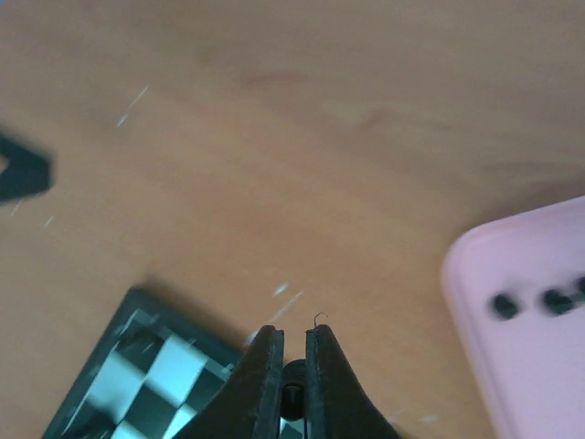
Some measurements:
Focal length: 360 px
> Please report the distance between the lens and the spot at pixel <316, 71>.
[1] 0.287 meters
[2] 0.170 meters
[1]
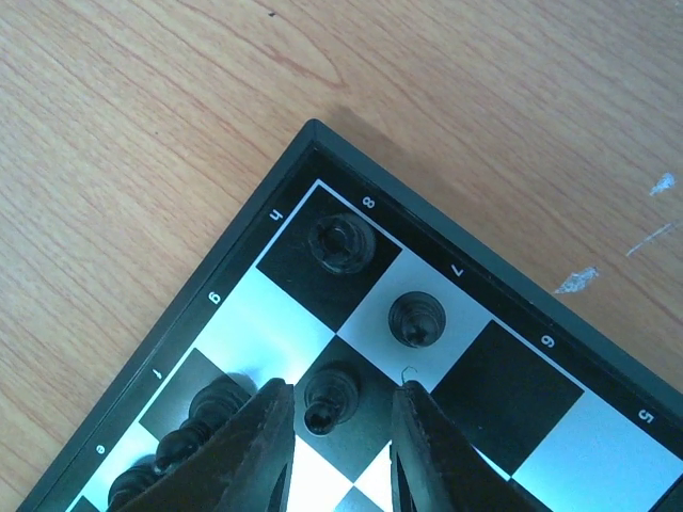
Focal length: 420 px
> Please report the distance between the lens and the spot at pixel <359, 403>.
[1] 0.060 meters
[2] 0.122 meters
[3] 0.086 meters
[2]
